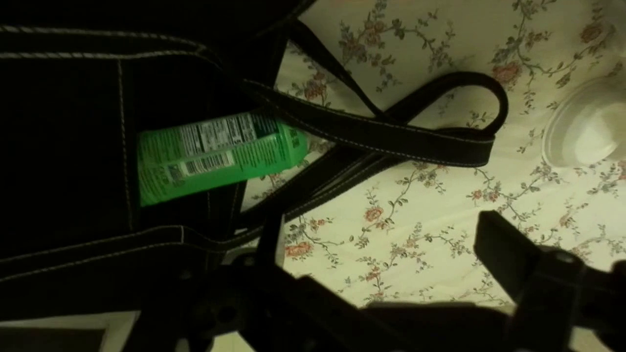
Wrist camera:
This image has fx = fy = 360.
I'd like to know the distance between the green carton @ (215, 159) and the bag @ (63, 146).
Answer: Approximately 11.4 cm
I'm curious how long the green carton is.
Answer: Approximately 14.6 cm
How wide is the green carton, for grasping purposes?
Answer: Approximately 6.0 cm
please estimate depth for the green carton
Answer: Approximately 31.1 cm
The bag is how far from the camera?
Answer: Approximately 27.8 cm
